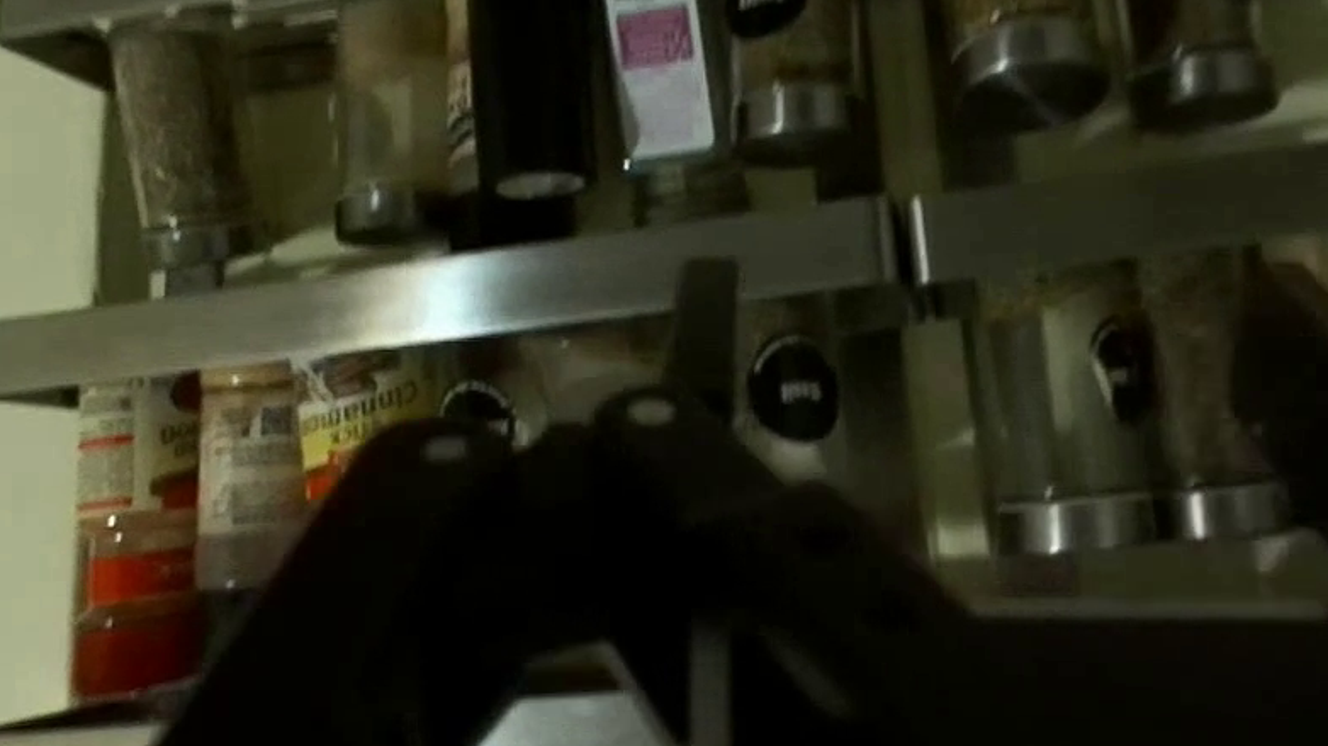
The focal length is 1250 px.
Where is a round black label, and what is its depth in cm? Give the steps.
Position in the image: (795, 388)
Opposite edges: (792, 335), (792, 440)
Span in pixels = 440 - 335 = 105 px
Real span ~ 2.9 cm
Depth = focal length * real span / span in pixels = 1250 * 2.9 / 105 = 34.5 cm
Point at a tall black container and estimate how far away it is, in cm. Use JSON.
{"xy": [532, 70], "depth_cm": 39.6}
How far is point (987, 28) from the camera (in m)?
0.348
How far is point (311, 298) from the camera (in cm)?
38.3
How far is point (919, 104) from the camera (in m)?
0.433
